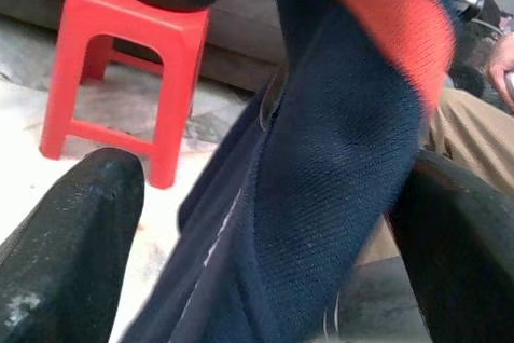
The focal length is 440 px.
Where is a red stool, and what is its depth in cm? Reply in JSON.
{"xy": [97, 9], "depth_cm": 81.7}
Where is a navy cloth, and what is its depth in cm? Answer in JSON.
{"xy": [282, 210], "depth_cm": 8.5}
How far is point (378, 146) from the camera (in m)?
0.089
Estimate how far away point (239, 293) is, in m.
0.079
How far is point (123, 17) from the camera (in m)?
0.843
